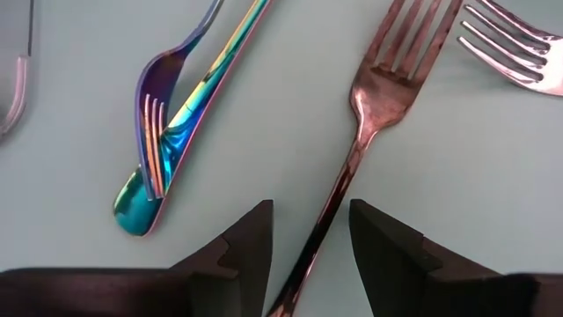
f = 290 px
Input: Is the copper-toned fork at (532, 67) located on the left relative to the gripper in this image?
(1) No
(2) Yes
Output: 1
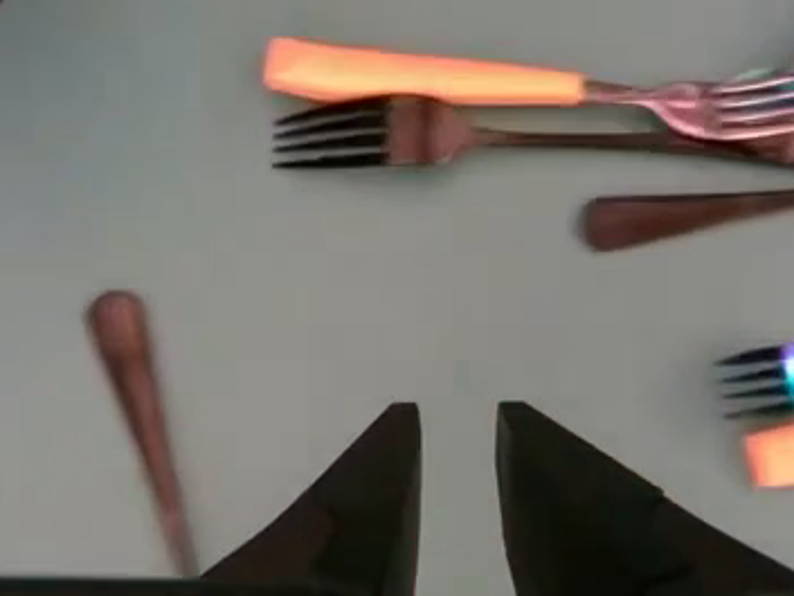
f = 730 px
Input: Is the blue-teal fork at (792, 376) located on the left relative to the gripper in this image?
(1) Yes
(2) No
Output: 2
